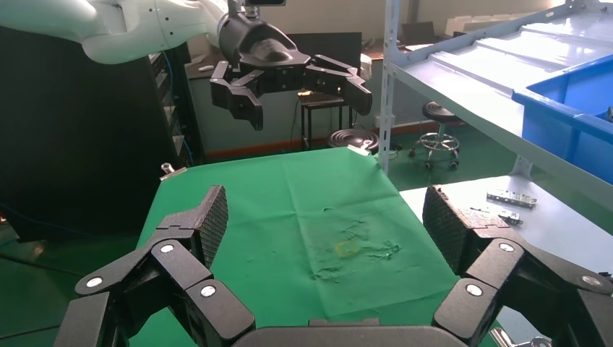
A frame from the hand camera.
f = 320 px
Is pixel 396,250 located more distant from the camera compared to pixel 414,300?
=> Yep
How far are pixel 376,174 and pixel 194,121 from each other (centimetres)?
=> 196.2 cm
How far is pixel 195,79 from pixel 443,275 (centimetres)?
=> 237.5 cm
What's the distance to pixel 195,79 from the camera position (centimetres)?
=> 243.4 cm
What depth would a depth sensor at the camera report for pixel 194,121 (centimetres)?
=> 243.1 cm
